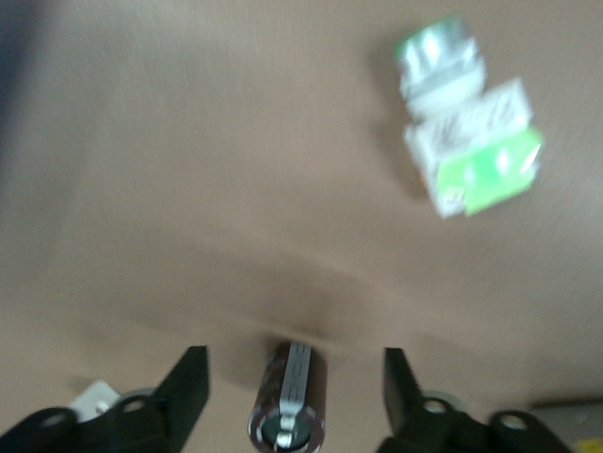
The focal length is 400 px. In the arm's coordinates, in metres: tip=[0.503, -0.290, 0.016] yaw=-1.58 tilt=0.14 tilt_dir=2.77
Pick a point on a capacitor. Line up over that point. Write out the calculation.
Capacitor: pixel (288, 415)
Spot straight below the gripper: (295, 378)
Offset right in the image ≈ 0.000 m
Offset up in the image ≈ 0.000 m
Image right, in the arm's axes = (cos(yaw), sin(yaw)) = (cos(-1.58), sin(-1.58)) = (-0.009, -1.000)
Image up, in the arm's axes = (-sin(yaw), cos(yaw)) = (1.000, -0.009)
Move = offset right · image right + offset up · image up = 0.000 · (-0.009, -1.000) + 0.000 · (1.000, -0.009) = (0.000, 0.000) m
Target = tip + move = (0.503, -0.290) + (0.000, 0.000) = (0.503, -0.290) m
Length of the move = √(0.000² + 0.000²) = 0.000 m
Lined up before the move (within 0.02 m)? 0.000 < 0.02, so yes
